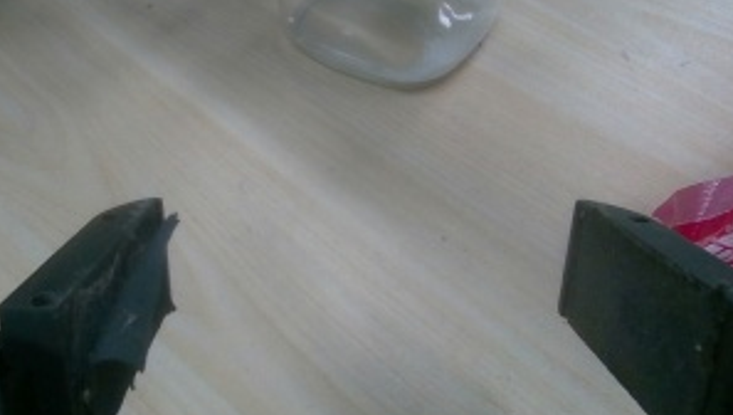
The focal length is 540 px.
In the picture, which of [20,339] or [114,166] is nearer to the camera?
[20,339]

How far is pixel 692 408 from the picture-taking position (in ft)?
0.241

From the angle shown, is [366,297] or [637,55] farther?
[637,55]

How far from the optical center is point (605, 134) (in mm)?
183

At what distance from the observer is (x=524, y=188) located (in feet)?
0.560

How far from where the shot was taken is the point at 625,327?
8.6cm

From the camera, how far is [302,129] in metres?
0.183

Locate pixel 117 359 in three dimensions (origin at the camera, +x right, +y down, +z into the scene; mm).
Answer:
(-34, 21, 70)

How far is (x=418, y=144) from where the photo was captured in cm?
18.0

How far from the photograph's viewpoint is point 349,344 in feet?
0.468

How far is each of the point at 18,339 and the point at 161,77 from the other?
6.16 inches

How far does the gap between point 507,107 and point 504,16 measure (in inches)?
1.98

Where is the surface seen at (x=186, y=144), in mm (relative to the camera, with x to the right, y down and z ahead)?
(-62, -22, 179)

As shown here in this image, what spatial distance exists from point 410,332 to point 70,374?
96mm

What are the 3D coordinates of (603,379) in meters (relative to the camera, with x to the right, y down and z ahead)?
(0.058, 0.042, 0.139)

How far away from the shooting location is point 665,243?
0.082 m

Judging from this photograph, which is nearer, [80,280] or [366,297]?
[80,280]

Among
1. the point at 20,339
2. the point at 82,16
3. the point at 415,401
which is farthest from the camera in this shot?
the point at 82,16

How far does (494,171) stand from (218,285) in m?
0.092

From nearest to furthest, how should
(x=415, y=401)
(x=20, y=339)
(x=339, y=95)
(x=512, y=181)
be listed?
(x=20, y=339) < (x=415, y=401) < (x=512, y=181) < (x=339, y=95)

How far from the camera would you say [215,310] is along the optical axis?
14.7cm
